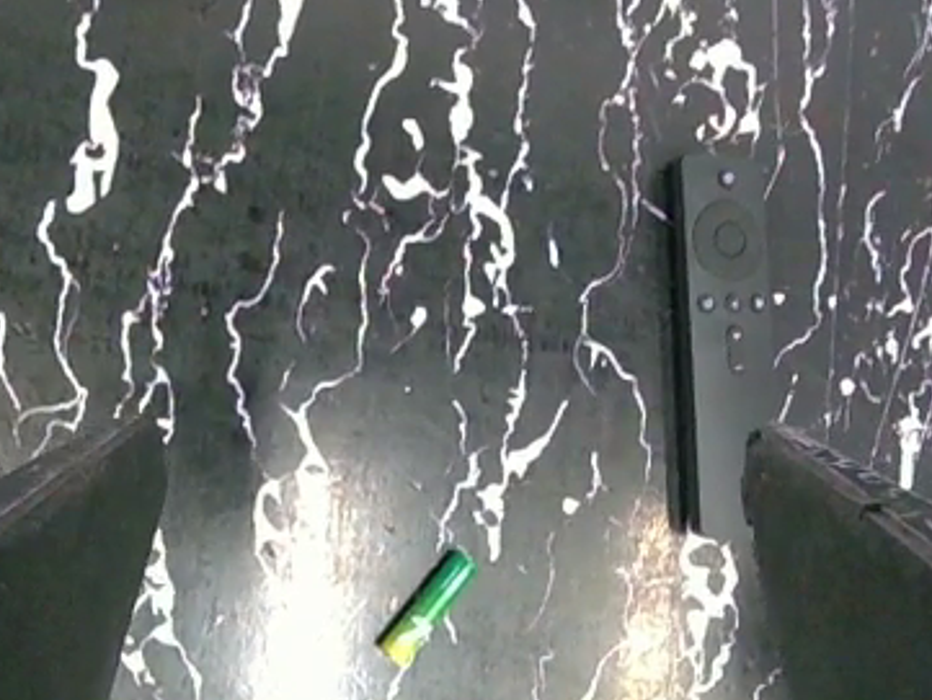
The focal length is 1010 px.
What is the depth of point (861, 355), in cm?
42.7
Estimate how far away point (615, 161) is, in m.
0.40
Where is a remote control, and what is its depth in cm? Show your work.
Position in the image: (724, 303)
Edge pixels: (720, 155), (727, 538)
Size in pixels = √((727 − 720)² + (538 − 155)²) = 383 px
True size ≈ 15.1 cm
Depth = focal length × true size / size in pixels = 1010 × 15.1 / 383 = 39.8 cm
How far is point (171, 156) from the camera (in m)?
0.34
